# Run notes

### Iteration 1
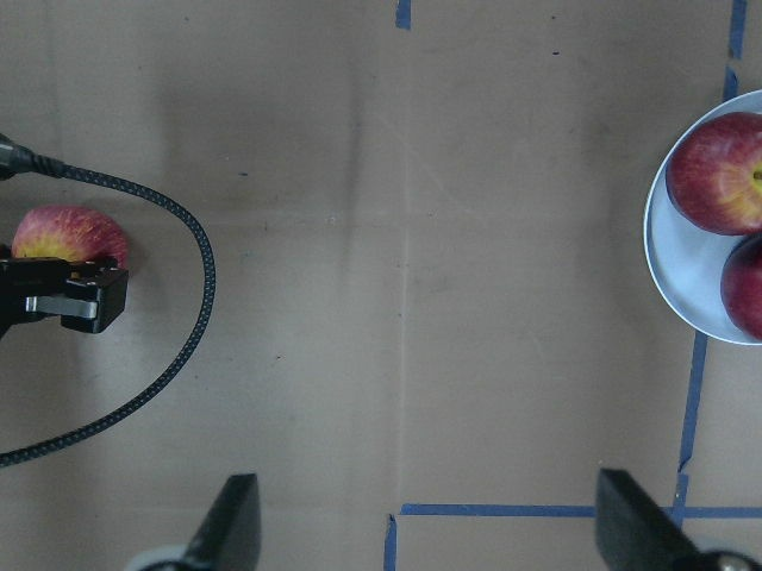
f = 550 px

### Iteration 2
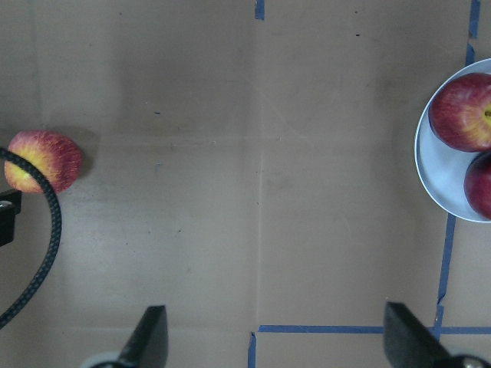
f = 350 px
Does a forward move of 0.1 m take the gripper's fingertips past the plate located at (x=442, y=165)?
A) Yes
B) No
B)
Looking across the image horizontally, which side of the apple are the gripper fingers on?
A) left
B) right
A)
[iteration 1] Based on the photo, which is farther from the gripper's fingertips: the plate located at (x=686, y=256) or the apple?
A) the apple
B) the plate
B)
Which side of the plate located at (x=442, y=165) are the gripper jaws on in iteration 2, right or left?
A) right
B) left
B)
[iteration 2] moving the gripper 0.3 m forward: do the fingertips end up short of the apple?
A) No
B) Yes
A)
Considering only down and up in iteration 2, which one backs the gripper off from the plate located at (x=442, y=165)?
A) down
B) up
A)
